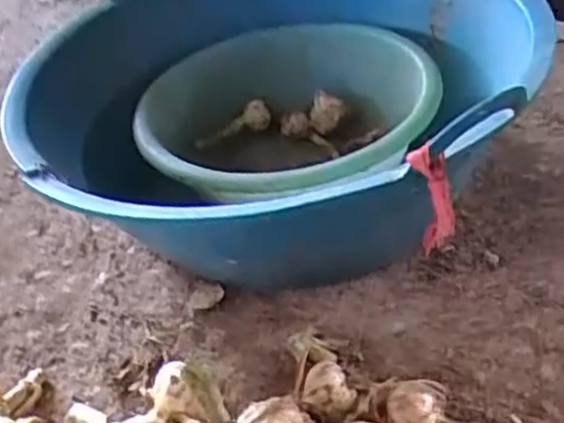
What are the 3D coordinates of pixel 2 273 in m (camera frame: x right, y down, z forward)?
(-0.287, 0.063, 0.749)

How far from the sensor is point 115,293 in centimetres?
69.5

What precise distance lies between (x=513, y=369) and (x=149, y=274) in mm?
352

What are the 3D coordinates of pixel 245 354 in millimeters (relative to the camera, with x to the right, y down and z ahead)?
(-31, 124, 620)

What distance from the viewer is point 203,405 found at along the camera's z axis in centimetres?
49.9

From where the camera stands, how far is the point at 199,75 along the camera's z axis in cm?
78.1

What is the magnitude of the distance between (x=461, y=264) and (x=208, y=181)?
0.812 feet

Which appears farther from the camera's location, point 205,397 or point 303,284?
point 303,284

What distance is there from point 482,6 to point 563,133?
17.9cm

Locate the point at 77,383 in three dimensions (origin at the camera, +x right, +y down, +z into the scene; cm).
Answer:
(-17.4, 14.7, 62.0)

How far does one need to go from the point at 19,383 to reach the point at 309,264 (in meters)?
0.262

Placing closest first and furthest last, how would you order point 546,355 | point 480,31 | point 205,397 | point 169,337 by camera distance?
point 205,397
point 546,355
point 169,337
point 480,31

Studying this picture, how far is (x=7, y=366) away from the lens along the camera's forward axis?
2.134ft

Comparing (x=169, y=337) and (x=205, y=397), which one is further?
(x=169, y=337)

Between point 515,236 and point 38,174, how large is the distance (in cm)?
43.5

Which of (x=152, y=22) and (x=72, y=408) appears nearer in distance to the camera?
(x=72, y=408)

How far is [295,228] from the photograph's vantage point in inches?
20.95

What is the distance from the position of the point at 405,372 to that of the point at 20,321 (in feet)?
1.203

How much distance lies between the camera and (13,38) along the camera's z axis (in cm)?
114.3

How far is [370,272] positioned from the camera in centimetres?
65.7

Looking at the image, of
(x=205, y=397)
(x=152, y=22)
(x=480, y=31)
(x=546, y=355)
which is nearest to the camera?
(x=205, y=397)

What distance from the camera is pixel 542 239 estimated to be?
670mm

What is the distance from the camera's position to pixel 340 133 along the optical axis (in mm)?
797
